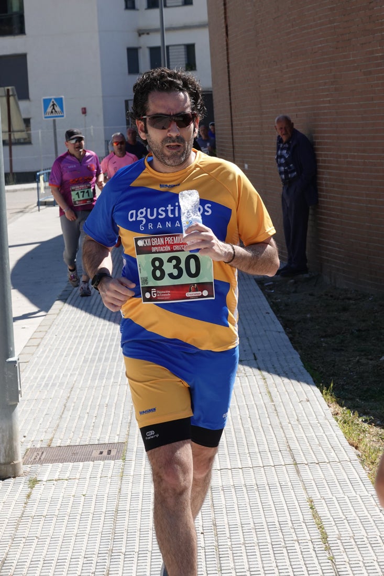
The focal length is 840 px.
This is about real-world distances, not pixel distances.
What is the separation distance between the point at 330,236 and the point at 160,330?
7.25 m

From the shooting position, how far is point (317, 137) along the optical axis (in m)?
10.7

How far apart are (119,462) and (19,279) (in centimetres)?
819

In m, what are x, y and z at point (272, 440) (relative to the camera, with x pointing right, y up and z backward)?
(0.52, -0.98, -5.39)

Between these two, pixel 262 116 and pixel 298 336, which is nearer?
pixel 298 336

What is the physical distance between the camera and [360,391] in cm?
658

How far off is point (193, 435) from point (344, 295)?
6.39m

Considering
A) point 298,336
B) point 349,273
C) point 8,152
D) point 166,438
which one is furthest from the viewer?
point 8,152

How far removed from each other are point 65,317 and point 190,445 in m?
6.34

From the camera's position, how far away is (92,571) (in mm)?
3902

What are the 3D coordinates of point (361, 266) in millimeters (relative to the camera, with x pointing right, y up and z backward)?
(1966, 252, -9719)

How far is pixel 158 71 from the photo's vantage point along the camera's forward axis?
12.5 feet

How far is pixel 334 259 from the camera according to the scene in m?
10.5

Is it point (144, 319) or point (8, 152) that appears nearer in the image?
point (144, 319)

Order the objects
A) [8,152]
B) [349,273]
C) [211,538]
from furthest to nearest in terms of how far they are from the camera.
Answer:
1. [8,152]
2. [349,273]
3. [211,538]

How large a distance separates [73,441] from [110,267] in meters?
2.05

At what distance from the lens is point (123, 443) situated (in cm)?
552

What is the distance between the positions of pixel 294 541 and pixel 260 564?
0.86ft

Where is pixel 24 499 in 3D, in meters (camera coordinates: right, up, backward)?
(-0.94, -1.19, -4.73)

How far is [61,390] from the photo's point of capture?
267 inches

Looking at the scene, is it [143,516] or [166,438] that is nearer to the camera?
[166,438]

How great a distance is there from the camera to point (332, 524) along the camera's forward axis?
4168mm

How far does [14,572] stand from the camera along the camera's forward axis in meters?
3.95
